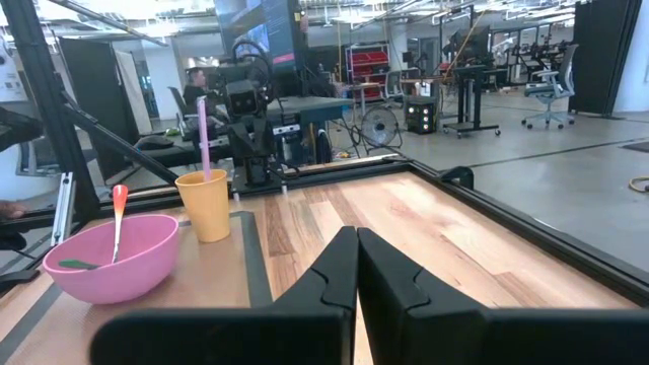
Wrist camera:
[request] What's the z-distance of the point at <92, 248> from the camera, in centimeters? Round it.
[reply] ~44 cm
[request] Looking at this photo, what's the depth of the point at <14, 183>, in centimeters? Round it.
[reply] ~311 cm
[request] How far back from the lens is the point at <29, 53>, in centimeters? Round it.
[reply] ~57 cm
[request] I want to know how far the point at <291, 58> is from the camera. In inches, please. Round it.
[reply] ~39 in
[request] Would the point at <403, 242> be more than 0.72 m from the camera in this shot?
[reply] nope
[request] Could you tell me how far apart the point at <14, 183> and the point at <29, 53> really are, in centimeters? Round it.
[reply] ~354 cm
